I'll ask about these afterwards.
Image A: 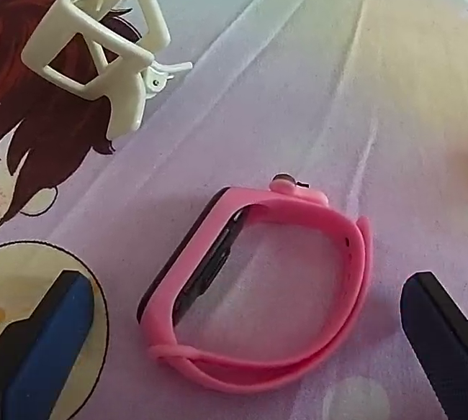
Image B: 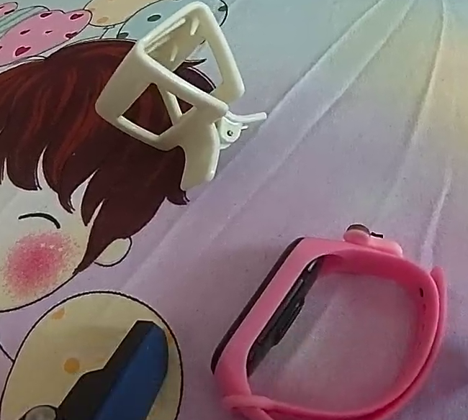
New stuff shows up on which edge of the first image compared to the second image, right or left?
Right.

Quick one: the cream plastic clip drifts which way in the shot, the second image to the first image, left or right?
Left.

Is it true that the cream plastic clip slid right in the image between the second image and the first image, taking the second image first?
No.

